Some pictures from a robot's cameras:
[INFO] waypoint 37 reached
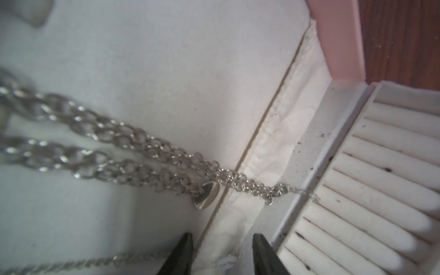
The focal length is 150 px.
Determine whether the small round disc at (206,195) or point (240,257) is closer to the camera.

the small round disc at (206,195)

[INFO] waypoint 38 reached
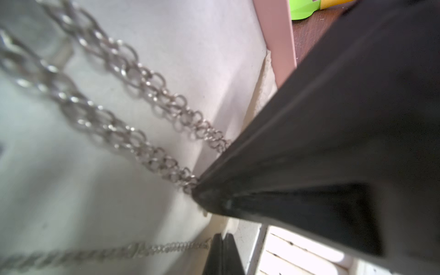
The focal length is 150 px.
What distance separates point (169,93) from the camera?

66 mm

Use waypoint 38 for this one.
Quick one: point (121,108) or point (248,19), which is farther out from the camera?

point (248,19)

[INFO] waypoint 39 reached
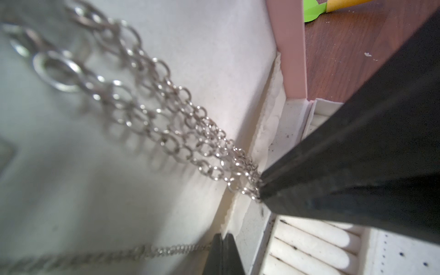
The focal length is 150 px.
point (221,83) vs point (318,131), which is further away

point (221,83)

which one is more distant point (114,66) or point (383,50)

point (383,50)

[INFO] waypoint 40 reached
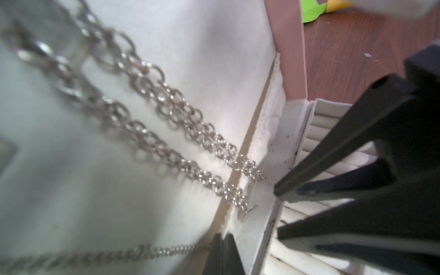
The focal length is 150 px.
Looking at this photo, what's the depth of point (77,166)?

44 mm

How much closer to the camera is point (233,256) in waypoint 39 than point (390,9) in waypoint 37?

91 mm

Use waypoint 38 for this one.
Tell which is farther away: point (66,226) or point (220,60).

point (220,60)

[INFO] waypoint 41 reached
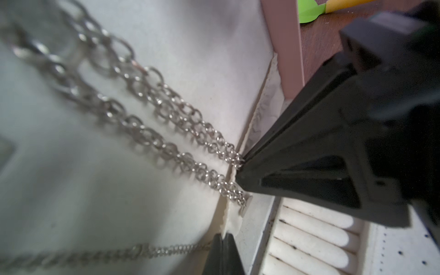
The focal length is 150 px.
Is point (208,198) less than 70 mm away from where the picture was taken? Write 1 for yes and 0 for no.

0

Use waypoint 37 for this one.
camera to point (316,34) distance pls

102 mm

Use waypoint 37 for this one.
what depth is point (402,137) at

98 mm

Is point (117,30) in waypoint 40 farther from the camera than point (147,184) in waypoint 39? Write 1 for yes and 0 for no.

0

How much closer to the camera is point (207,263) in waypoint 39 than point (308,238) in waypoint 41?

54 mm

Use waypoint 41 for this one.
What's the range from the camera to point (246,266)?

122 mm

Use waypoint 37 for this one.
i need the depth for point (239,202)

118 mm

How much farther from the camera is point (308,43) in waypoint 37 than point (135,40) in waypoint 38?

47 mm

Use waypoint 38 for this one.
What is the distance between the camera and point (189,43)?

69 mm

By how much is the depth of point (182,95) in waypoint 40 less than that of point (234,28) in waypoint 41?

23 mm

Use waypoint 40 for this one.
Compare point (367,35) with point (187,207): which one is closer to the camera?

point (187,207)

